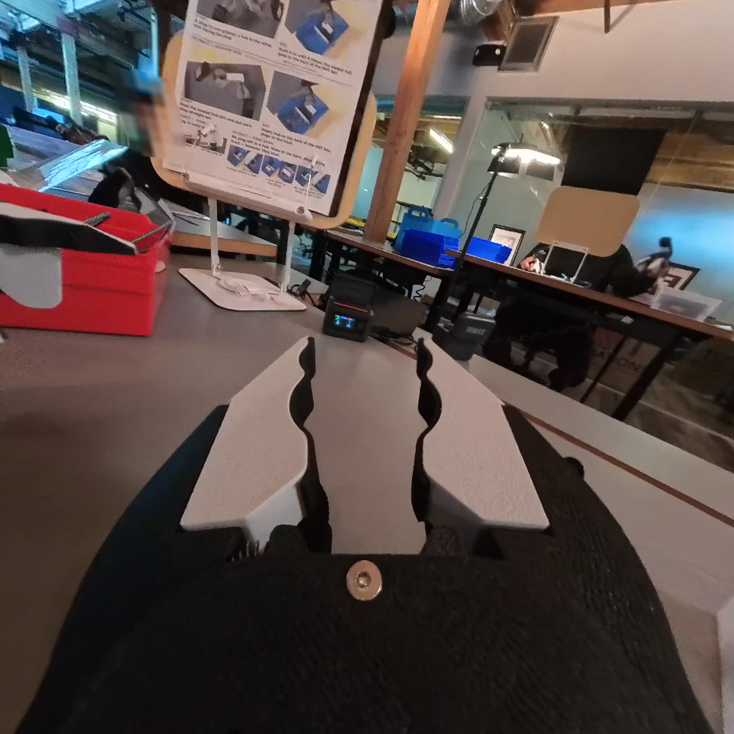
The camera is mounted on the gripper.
For this image, determine the depth of the red bin at (99, 294). [millimetres] Reply in plain English.
=> 304 mm, roughly.
For this image, determine the depth of the white stand at (254, 289). [millimetres] Reply in plain English.
=> 574 mm, roughly.
For this image, determine the depth of the point at (714, 248). [millimetres] Reply in plain English.
=> 2624 mm, roughly.
For this image, determine the depth of the small lit screen at (345, 320). [millimetres] Reply in plain English.
=> 488 mm, roughly.
For this image, determine the depth of the point at (458, 97). [millimetres] Reply in plain English.
=> 3497 mm, roughly.
For this image, determine the depth of the point at (385, 156). [millimetres] Reply in plain English.
=> 2753 mm, roughly.
